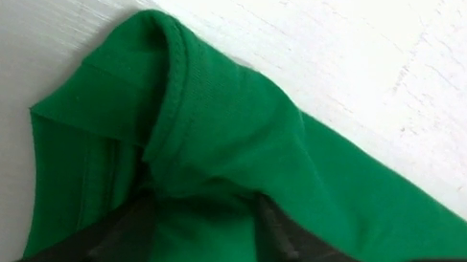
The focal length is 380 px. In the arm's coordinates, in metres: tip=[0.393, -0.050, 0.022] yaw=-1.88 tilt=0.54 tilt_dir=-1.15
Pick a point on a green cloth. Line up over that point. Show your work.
Green cloth: at (159, 115)
Going straight down, the gripper lands at: (201, 200)
Error right in the image: about -0.017 m
Error up in the image: about 0.044 m
Image right, in the arm's axes = (cos(yaw), sin(yaw)) = (cos(-1.88), sin(-1.88)) = (-0.304, -0.953)
Image up, in the arm's axes = (-sin(yaw), cos(yaw)) = (0.953, -0.304)
Move = error right * image right + error up * image up = -0.017 * (-0.304, -0.953) + 0.044 * (0.953, -0.304) = (0.047, 0.003) m
Goal = tip + move = (0.393, -0.050) + (0.047, 0.003) = (0.440, -0.047) m
Distance to move = sqrt(0.047^2 + 0.003^2) = 0.047 m
Lined up already (within 0.02 m)? 0.047 >= 0.02, so no
